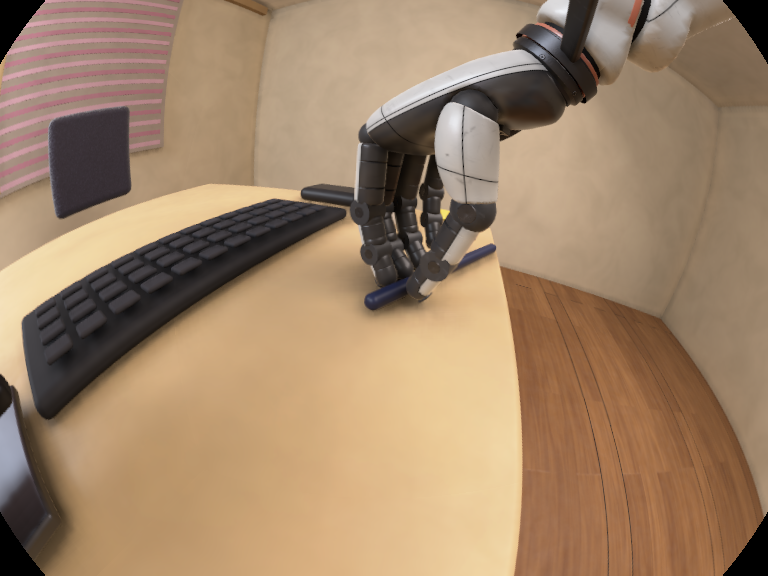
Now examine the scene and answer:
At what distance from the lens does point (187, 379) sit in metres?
0.122

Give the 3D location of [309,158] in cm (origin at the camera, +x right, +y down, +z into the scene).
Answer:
(-77.5, -134.8, 249.3)

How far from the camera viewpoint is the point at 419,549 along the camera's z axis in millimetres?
69

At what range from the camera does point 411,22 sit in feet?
5.153

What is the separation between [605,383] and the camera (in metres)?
1.102

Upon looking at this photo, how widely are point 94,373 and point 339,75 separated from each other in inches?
112.54

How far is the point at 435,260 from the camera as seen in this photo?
18.9 centimetres

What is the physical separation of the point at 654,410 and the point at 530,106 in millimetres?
1887

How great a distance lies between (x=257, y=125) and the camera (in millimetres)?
2466

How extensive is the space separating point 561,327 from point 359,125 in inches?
95.02

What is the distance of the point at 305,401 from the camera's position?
130 mm

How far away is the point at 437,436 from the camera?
0.394 ft

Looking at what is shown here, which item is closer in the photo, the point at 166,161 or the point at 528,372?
the point at 528,372

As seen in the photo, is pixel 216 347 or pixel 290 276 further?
pixel 290 276

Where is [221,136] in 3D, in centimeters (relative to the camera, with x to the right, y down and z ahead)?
(-166.8, -155.6, 208.9)

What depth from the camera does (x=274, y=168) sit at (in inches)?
104.65

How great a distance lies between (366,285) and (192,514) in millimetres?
218

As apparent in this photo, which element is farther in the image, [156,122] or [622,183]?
[622,183]

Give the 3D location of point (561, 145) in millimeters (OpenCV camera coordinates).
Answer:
(1528, -1227, 1723)

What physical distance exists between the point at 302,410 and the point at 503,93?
0.683ft

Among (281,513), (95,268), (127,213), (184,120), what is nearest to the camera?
(281,513)

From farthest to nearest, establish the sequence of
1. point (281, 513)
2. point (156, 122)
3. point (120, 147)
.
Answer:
point (156, 122) → point (120, 147) → point (281, 513)

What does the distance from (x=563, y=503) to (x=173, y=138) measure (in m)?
3.386
